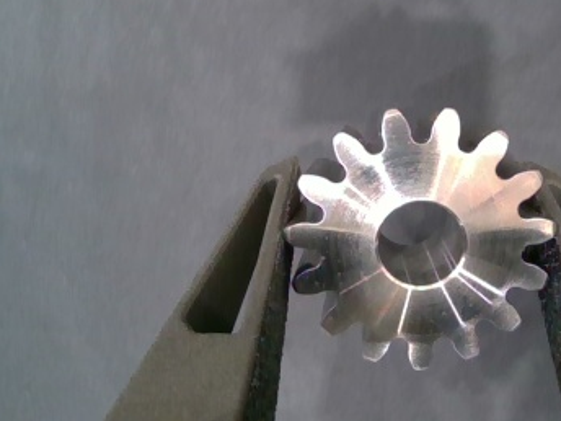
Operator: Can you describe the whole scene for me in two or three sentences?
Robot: A shiny silver gear with a round hole in its centre sits between two dark gripper fingers on the right side of the view. The left finger has a long triangular cutout, and only a bit of the right finger shows at the edge. Behind them is a plain grey surface with some soft shadows.
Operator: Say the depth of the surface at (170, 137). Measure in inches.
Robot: around 6.9 inches
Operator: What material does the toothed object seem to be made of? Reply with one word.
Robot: Metal
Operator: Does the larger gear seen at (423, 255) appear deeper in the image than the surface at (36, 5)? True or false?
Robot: false
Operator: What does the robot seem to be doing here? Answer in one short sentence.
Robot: It seems to be gripping a gear between its two fingers.
